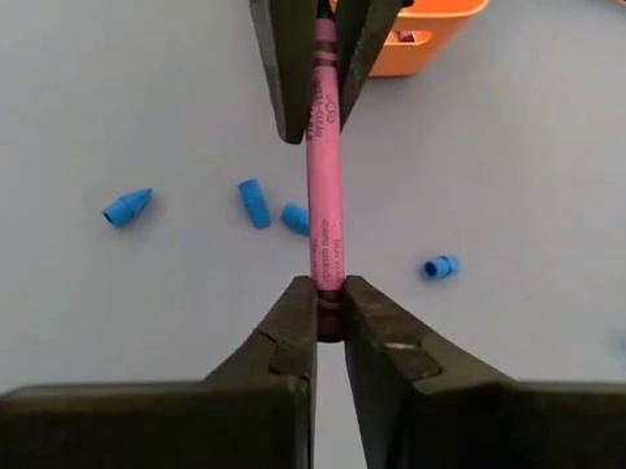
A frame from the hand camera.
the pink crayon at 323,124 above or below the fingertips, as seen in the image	above
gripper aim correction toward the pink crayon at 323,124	left 0 cm and up 4 cm
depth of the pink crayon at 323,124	11 cm
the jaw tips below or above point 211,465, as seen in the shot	above
